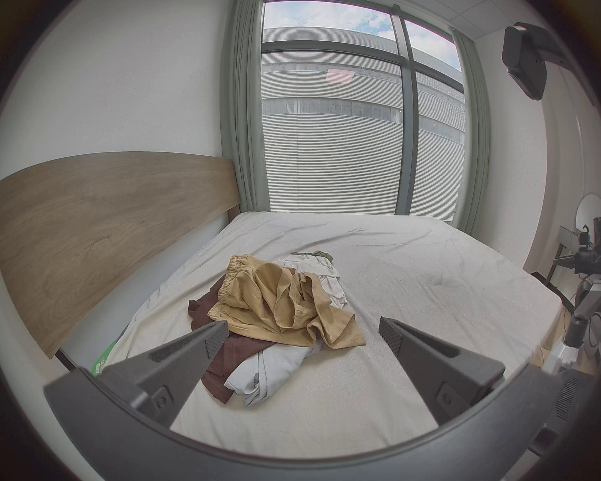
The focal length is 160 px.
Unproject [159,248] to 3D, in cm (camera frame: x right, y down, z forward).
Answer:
(-53.8, 3.1, 50.3)

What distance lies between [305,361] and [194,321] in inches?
10.70

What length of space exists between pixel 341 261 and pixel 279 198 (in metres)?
1.016

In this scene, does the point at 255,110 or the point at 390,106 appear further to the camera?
the point at 390,106

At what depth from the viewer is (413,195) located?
4.603 feet

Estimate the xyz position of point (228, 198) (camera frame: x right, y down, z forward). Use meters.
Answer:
(-0.543, -0.324, 1.151)

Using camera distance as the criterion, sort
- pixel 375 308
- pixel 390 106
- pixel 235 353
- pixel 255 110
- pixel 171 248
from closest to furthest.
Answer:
pixel 235 353 → pixel 375 308 → pixel 171 248 → pixel 255 110 → pixel 390 106

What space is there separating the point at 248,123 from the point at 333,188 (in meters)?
0.924

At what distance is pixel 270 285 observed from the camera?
1.181 ft

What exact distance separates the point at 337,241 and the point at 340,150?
97.8cm

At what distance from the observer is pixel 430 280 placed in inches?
20.13

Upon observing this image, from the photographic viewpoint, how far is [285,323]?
305 mm

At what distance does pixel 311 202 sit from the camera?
150.9cm

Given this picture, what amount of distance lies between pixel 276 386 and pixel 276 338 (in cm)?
9.4

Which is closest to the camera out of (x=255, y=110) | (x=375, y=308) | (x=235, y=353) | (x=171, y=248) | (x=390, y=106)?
(x=235, y=353)

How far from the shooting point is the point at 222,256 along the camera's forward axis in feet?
2.249

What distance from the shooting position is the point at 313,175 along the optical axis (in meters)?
1.422

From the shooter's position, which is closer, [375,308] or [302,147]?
[375,308]

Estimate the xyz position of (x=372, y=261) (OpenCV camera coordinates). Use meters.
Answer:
(0.308, 0.088, 0.658)

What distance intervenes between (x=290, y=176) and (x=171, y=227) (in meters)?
1.100

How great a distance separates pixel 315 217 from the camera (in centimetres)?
126.9

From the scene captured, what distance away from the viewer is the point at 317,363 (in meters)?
0.289

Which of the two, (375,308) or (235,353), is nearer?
(235,353)
